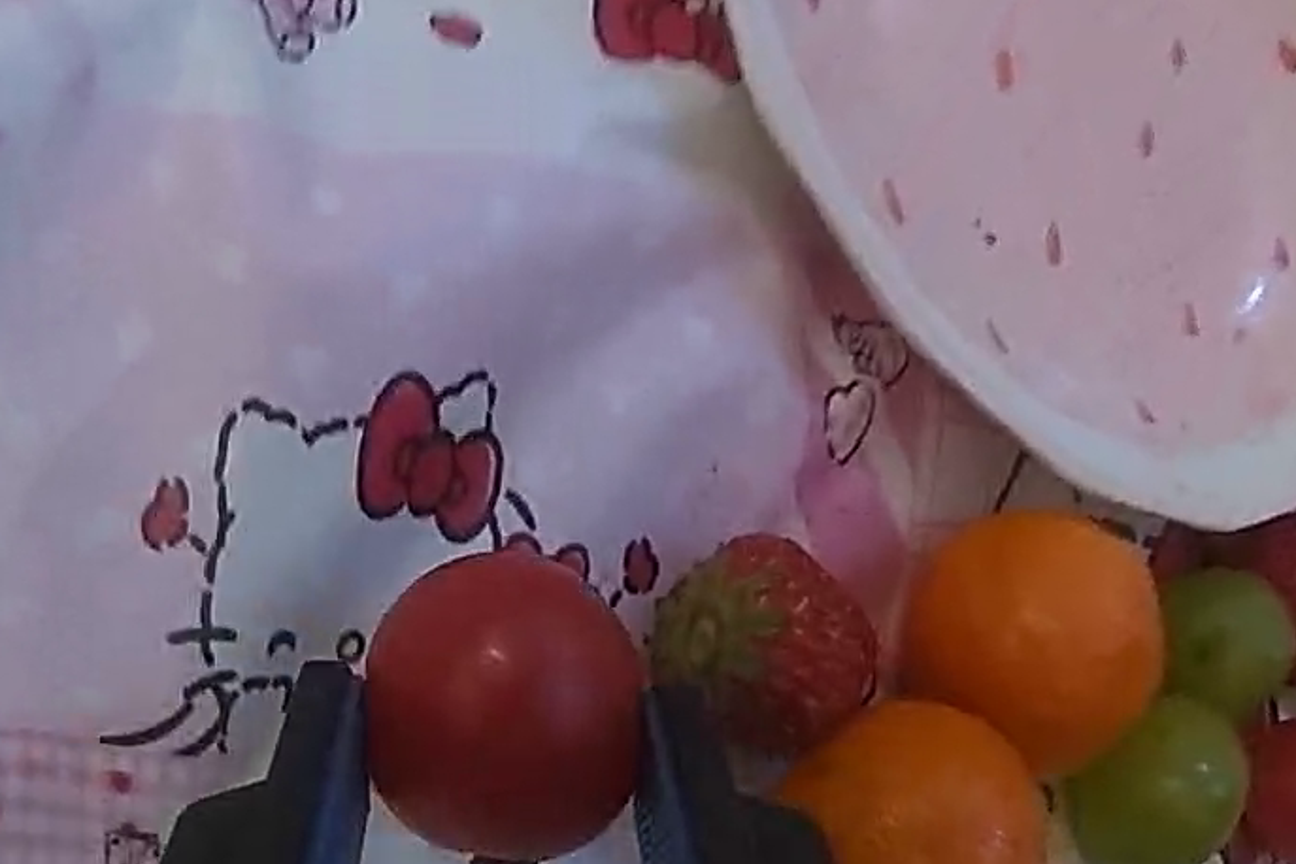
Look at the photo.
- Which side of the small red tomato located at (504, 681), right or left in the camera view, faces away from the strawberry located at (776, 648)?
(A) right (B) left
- B
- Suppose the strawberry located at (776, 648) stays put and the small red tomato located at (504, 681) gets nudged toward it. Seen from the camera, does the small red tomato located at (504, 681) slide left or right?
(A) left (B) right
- B
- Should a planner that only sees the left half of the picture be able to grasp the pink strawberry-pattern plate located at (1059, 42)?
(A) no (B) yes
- A
